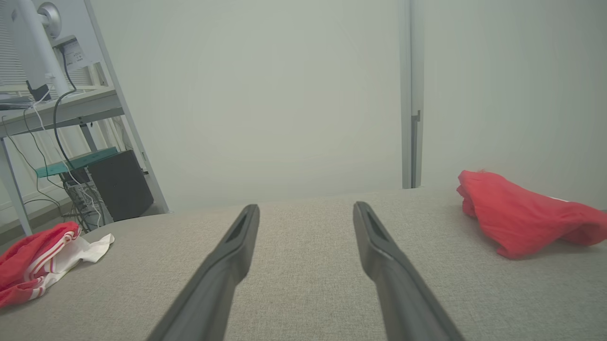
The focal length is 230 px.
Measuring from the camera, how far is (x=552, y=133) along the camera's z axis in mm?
695

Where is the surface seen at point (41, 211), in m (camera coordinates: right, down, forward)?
(-2.355, 0.193, 2.011)

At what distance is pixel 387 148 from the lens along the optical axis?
0.782m

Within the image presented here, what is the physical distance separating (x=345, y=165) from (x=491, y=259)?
571 millimetres

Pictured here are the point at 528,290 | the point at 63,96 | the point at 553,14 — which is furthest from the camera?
the point at 63,96

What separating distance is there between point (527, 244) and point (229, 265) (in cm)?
34.6

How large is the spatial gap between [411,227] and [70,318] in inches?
19.87

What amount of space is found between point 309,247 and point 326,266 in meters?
0.050

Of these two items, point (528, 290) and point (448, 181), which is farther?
point (448, 181)

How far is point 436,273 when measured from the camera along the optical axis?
27.8 cm

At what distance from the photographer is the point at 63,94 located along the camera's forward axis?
897 millimetres

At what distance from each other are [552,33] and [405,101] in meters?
0.420

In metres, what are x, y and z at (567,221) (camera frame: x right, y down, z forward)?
(0.304, 0.036, 0.256)

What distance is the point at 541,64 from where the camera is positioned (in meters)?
0.630

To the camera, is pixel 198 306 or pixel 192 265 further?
pixel 192 265

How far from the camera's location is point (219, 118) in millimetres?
815

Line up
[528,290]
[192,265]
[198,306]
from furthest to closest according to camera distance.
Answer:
[192,265] > [528,290] > [198,306]

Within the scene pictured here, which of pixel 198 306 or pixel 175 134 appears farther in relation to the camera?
pixel 175 134

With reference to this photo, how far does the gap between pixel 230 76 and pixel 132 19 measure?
0.361 m

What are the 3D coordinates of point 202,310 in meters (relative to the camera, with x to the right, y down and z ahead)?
(-0.026, 0.031, 0.060)

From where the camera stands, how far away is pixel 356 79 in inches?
28.18

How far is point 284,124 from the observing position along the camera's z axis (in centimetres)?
79.4

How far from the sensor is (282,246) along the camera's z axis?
0.373 meters
